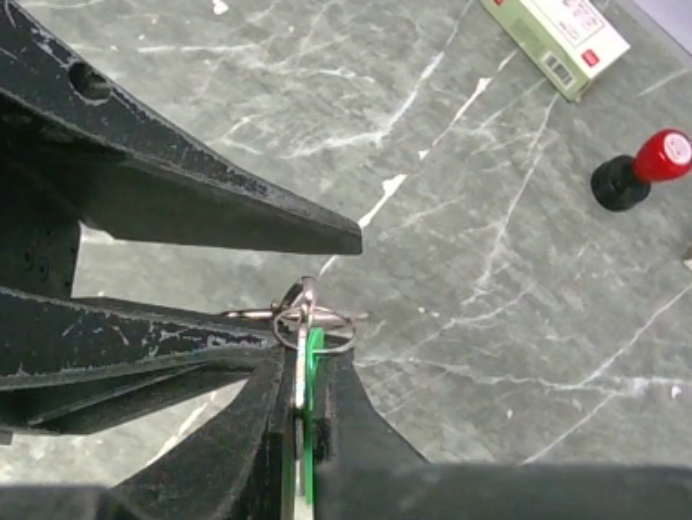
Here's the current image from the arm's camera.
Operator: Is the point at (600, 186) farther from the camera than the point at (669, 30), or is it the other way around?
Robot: The point at (669, 30).
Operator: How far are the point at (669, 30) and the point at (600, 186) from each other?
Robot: Approx. 0.200 meters.
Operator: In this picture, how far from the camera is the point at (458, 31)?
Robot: Approx. 0.568 meters.
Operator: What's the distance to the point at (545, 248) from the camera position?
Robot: Approx. 0.535 meters.
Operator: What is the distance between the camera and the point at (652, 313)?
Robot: Approx. 0.546 meters.
